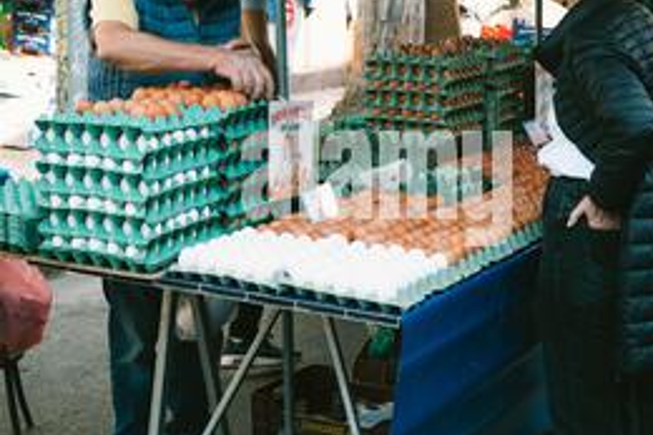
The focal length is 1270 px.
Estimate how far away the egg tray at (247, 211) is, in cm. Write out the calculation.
Edge pixels: (222, 215), (271, 218)
True size ≈ 16.4 cm
Size in pixels = √((271 - 222)² + (218 - 215)²) = 49 px
Depth = focal length · true size / size in pixels = 1270 · 16.4 / 49 = 425.1 cm
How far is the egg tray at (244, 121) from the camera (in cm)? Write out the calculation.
Edge pixels: (221, 127), (267, 111)
True size ≈ 16.1 cm
Size in pixels = √((267 - 221)² + (127 - 111)²) = 49 px
Depth = focal length · true size / size in pixels = 1270 · 16.1 / 49 = 417.3 cm
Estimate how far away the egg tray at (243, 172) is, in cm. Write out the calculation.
Edge pixels: (219, 174), (266, 166)
True size ≈ 16.2 cm
Size in pixels = √((266 - 219)² + (174 - 166)²) = 48 px
Depth = focal length · true size / size in pixels = 1270 · 16.2 / 48 = 428.6 cm
